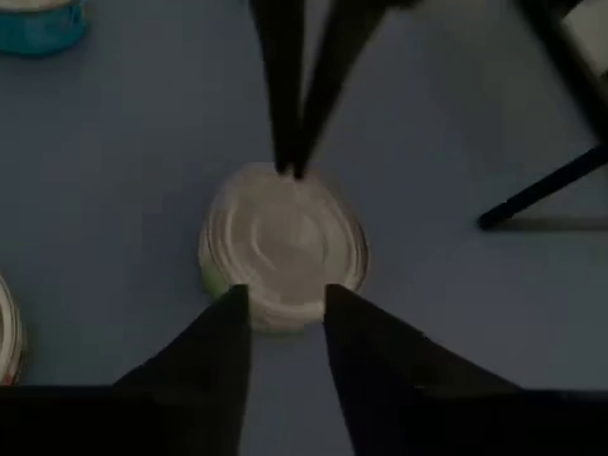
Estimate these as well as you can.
To face the teal-labelled tin at (31, 31) head-on, the hand should translate fourteen centimetres to the left and eight centimetres up.
Seen from the camera, the teal-labelled tin at (31, 31) lies at a depth of twenty-four centimetres.
